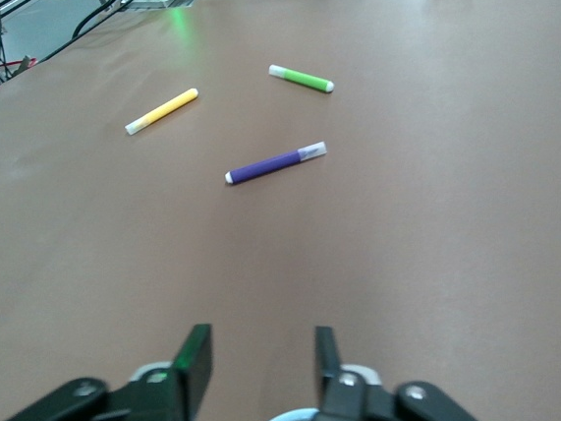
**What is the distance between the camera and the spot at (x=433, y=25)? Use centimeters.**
Roughly 67.3 centimeters

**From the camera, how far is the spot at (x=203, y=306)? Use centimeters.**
Roughly 37.4 centimeters

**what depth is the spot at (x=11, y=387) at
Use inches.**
Roughly 14.0 inches

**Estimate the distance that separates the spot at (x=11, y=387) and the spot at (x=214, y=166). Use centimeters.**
Roughly 31.8 centimeters

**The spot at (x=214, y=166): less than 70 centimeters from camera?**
Yes

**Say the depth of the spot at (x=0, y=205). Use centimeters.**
Roughly 54.7 centimeters

